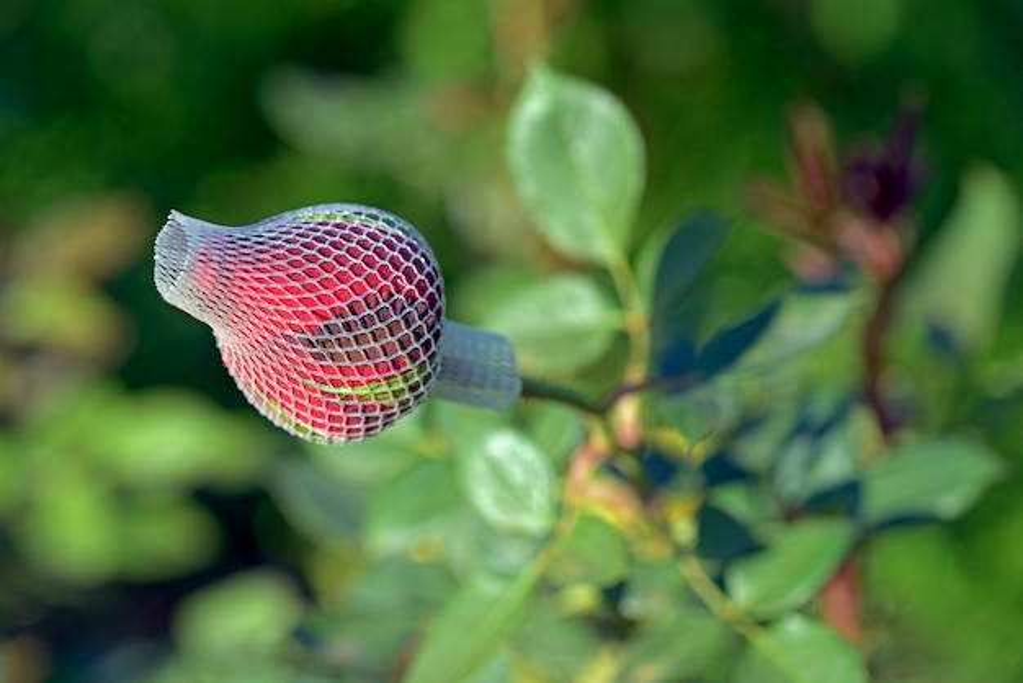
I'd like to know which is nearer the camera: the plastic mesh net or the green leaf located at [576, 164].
the plastic mesh net
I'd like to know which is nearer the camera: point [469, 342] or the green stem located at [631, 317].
point [469, 342]
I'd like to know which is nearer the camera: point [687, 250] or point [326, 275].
point [326, 275]
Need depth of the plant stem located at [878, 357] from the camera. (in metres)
0.465 m
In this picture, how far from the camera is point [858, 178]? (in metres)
0.459 m
